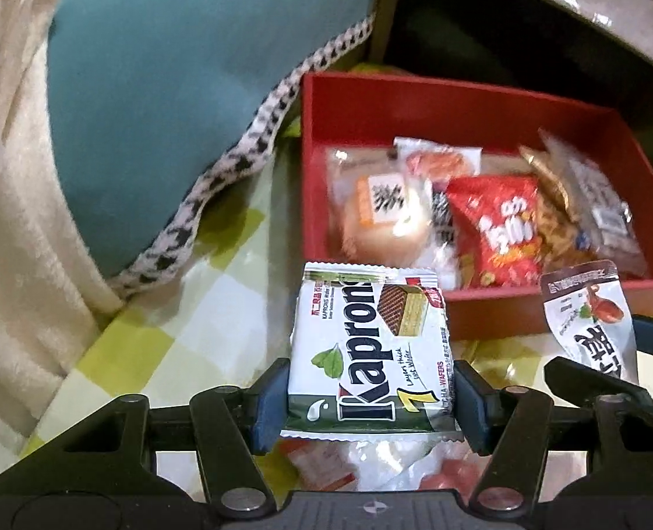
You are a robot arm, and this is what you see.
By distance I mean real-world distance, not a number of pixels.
- distance between the spot at (316, 56) and the spot at (169, 269): 19.1 centimeters
- range the spot at (38, 416) to the spot at (305, 206): 22.3 centimeters
- the spot at (591, 238)-to-spot at (316, 56) depth gap: 4.3 centimeters
- the spot at (79, 285) camera distance: 22.0 centimeters
- farther from lens, the spot at (370, 167) or the spot at (169, 269): The spot at (370, 167)
- measured distance the spot at (370, 167) to the spot at (591, 238): 16.0 centimeters
- the spot at (305, 206) observed depth: 23.2 centimeters
